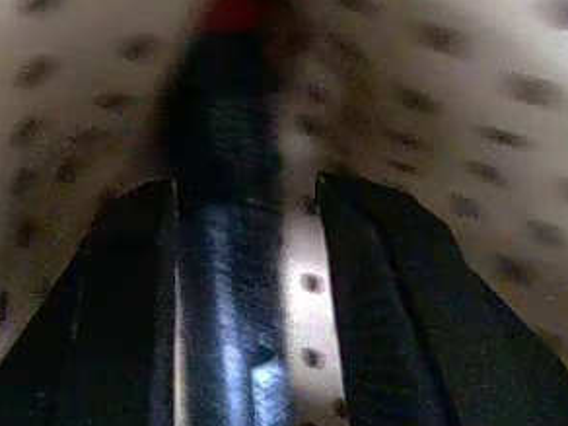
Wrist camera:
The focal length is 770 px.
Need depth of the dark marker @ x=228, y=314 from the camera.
The camera's distance to the dark marker @ x=228, y=314 comes out to 114 mm.

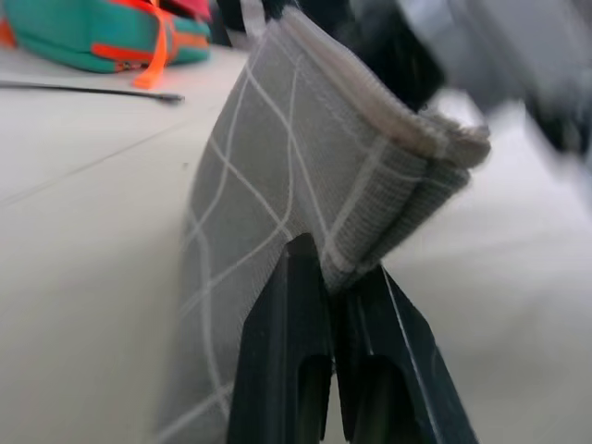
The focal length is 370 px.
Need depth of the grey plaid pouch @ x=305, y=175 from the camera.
The camera's distance to the grey plaid pouch @ x=305, y=175 comes out to 93 mm.

